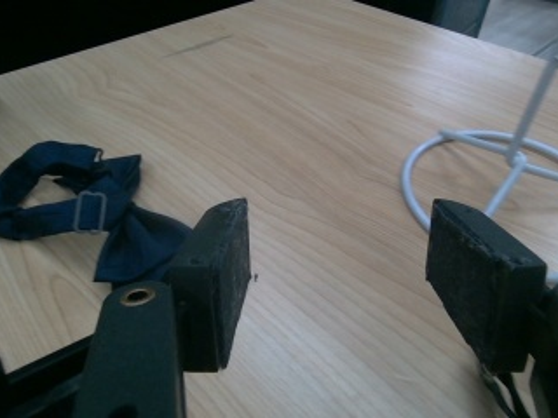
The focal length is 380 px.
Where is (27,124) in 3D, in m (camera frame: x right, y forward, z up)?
(-0.194, 0.307, 0.065)

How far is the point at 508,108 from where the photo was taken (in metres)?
0.31

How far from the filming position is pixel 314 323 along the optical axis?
179mm

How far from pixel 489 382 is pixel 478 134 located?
18.9cm

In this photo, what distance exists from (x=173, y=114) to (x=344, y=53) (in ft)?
0.62

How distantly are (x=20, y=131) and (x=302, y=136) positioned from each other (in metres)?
0.21

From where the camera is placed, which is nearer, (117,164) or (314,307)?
(314,307)

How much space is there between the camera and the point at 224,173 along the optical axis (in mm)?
258

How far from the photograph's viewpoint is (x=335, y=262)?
0.666 feet

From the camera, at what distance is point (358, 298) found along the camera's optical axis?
187mm

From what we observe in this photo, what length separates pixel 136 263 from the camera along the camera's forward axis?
19.4 centimetres

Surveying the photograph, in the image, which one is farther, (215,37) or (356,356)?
(215,37)

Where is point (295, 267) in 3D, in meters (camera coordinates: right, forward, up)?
(0.009, 0.202, -0.031)

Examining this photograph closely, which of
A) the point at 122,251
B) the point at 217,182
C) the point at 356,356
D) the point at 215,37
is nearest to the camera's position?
the point at 356,356

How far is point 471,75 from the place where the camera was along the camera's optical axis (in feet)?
1.14

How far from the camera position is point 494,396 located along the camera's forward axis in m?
0.15

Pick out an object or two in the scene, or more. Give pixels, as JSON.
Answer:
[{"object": "dark blue bow tie", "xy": [72, 209]}]

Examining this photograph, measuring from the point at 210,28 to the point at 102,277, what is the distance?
349 mm
